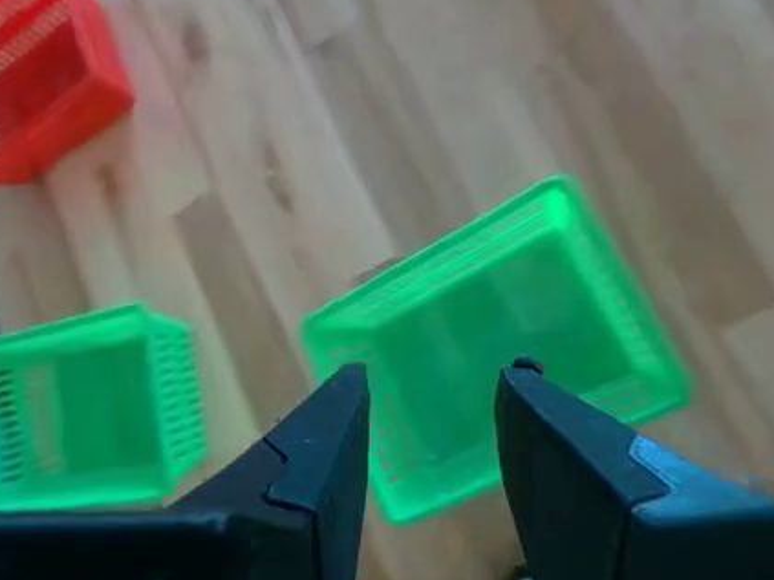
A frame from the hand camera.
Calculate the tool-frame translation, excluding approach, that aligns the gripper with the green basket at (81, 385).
The sideways and vertical offset from the gripper's axis to the green basket at (81, 385) is 22.4 cm to the left and 15.9 cm down.

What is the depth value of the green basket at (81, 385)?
Measured from the camera, the green basket at (81, 385) is 42.3 cm away.

